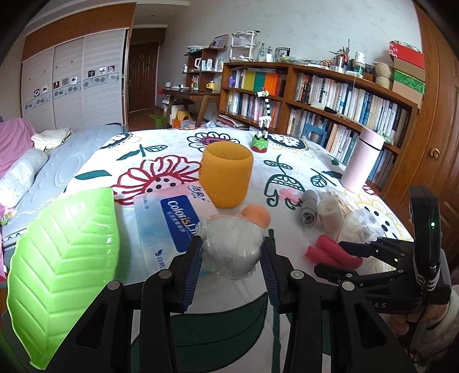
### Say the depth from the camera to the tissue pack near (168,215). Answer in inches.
6.6 in.

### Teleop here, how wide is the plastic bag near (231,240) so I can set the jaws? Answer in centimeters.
3.6 cm.

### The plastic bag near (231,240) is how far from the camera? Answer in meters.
0.108 m.

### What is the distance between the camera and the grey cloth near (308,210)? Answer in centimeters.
23.9 cm.

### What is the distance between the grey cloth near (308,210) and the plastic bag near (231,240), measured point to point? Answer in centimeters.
17.3 cm.

